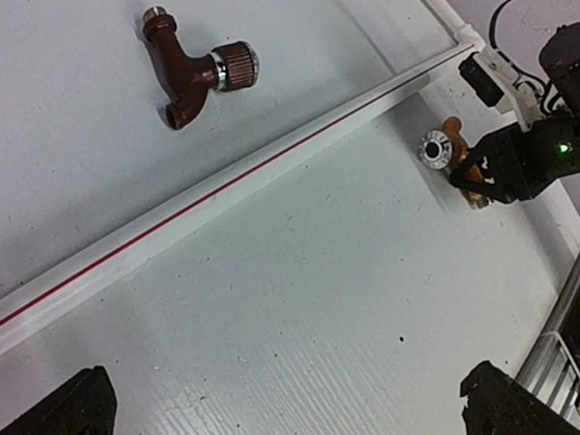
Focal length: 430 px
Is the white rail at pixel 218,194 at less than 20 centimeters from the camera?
No
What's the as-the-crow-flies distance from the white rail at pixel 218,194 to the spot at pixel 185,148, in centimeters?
~4.6 centimeters
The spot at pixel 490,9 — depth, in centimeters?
~57.6 centimeters
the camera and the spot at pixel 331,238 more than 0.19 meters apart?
Yes
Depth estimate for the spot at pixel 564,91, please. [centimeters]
~26.6 centimeters
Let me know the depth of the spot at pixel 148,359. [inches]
~9.4 inches
